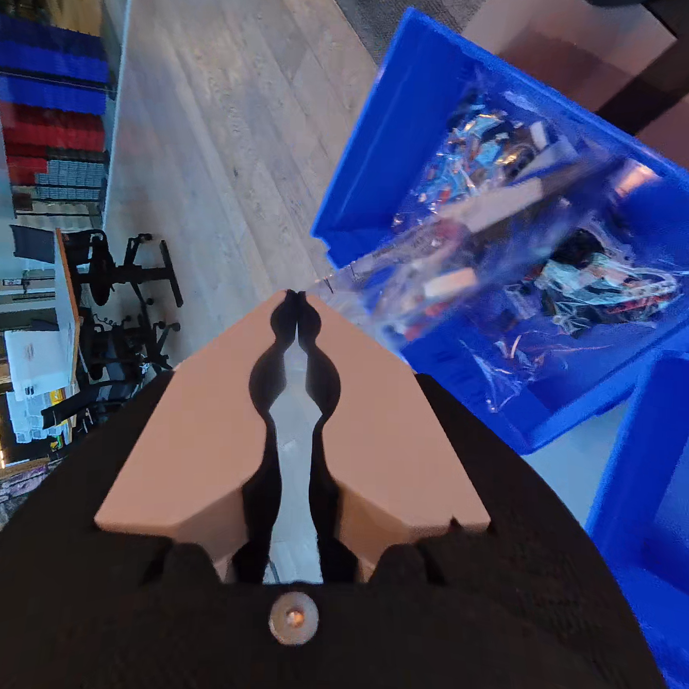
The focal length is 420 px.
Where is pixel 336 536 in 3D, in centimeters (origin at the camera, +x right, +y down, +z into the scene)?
(-0.2, 3.5, 7.7)

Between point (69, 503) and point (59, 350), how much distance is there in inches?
172.59

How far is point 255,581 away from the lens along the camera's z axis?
81.09 inches

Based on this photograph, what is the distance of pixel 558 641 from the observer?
0.183 feet

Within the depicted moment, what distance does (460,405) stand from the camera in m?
0.09

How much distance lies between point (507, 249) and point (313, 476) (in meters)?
0.21

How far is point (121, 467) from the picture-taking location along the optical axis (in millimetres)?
69

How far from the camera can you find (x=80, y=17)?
12.924 feet

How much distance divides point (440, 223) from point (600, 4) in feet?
0.77

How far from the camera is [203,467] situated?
0.07m

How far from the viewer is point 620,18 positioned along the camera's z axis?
311mm

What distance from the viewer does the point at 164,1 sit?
245.5cm

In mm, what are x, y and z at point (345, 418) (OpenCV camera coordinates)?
(0, 15, 84)

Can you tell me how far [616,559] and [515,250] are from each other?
0.810 feet

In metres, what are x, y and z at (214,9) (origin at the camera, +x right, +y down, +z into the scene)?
(-0.663, -1.694, 1.998)

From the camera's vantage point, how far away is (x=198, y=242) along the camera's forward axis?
103.84 inches
